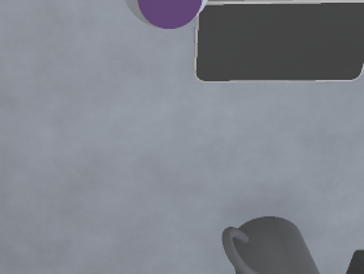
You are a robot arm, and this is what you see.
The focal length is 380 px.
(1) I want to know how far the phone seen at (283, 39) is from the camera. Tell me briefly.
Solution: Approximately 31.1 cm.
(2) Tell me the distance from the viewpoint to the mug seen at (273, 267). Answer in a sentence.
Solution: It's 36.7 cm away.
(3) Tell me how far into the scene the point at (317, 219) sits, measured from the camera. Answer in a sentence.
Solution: I'd estimate 42.7 cm.
